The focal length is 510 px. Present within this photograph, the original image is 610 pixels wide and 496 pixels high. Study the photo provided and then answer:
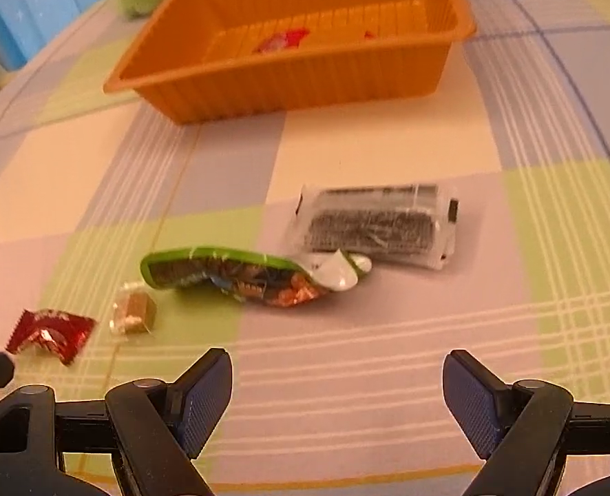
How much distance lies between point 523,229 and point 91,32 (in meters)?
0.666

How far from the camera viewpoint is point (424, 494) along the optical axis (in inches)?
7.19

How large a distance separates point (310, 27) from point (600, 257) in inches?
13.82

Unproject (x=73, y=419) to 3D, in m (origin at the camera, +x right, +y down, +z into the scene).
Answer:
(-0.042, 0.030, 0.082)

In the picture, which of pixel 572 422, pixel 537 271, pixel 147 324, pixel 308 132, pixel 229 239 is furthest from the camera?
pixel 308 132

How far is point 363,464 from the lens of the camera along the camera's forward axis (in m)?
0.198

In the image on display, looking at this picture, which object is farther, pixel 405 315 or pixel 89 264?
pixel 89 264

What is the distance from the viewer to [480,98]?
342mm

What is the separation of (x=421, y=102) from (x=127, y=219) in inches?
8.80

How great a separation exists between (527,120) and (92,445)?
0.322m

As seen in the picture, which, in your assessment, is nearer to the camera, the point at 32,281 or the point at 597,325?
the point at 597,325

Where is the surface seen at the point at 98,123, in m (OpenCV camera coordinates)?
(-0.198, -0.117, 0.454)

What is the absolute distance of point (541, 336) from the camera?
21.4 centimetres

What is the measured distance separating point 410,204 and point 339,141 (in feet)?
0.342

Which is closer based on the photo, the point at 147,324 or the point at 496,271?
the point at 496,271

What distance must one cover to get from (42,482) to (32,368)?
0.252 metres

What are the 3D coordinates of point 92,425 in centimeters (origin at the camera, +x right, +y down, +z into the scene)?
(-3.8, 3.2, 8.3)

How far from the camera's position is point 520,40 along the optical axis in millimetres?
386

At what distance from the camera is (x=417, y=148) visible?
321 millimetres

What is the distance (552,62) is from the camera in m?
0.354

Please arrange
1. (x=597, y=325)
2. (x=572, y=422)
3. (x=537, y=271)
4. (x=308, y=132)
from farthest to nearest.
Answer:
(x=308, y=132)
(x=537, y=271)
(x=597, y=325)
(x=572, y=422)

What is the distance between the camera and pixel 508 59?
0.370 meters

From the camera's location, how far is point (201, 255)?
0.251 meters
